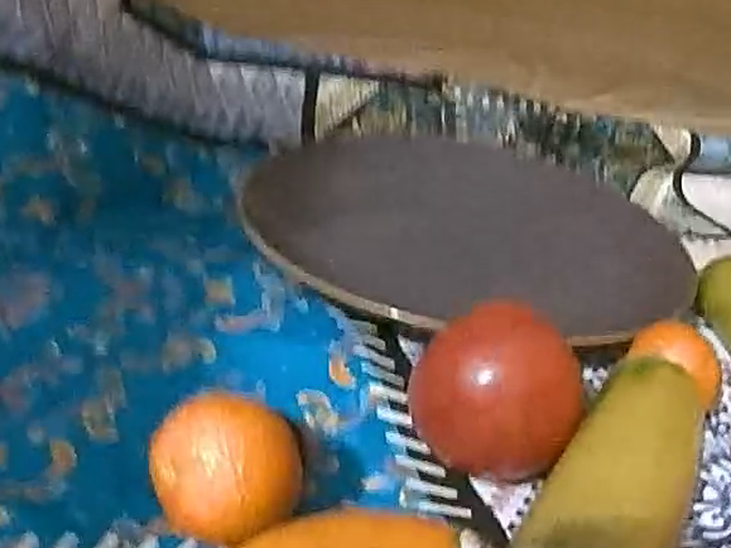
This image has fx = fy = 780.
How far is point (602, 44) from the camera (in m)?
0.41
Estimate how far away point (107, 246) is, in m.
0.29
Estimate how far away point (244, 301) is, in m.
0.28
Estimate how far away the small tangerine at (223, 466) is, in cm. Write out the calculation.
Actual span ≈ 3.7 cm
Edges: (156, 500), (296, 430)
Span in pixels = sqrt((296 - 156)^2 + (500 - 430)^2) = 157 px
Depth = focal length * actual span / span in pixels = 780 * 3.7 / 157 = 18.4 cm
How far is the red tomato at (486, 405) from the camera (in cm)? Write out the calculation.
Actual span ≈ 4.7 cm
Edges: (436, 455), (560, 332)
Span in pixels = sqrt((560 - 436)^2 + (455 - 332)^2) = 175 px
Depth = focal length * actual span / span in pixels = 780 * 4.7 / 175 = 20.9 cm
